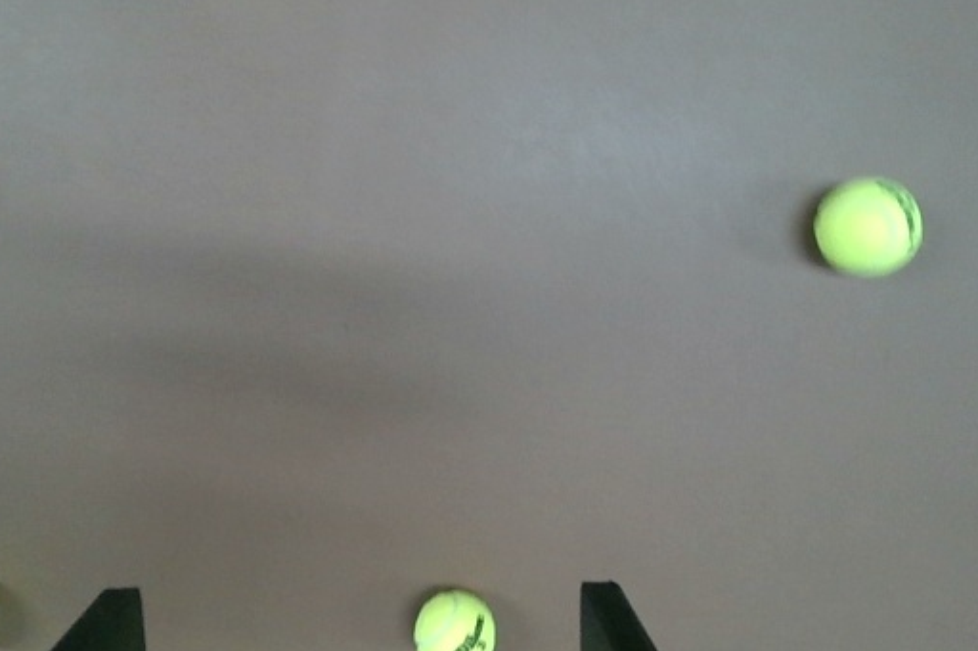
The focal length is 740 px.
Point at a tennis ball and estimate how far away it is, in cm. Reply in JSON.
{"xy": [869, 221], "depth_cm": 51.4}
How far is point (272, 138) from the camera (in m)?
0.598
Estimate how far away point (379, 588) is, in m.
0.659
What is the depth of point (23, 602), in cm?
69.6
